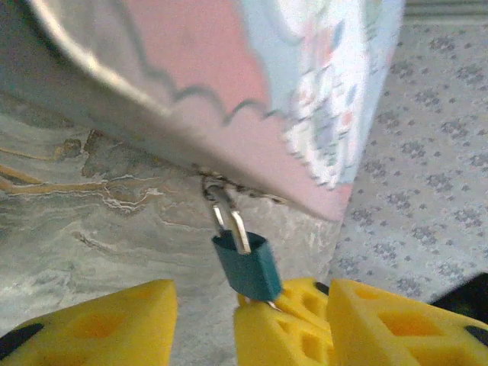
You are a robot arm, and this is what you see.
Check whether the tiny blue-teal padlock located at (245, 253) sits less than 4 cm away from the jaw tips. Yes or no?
yes

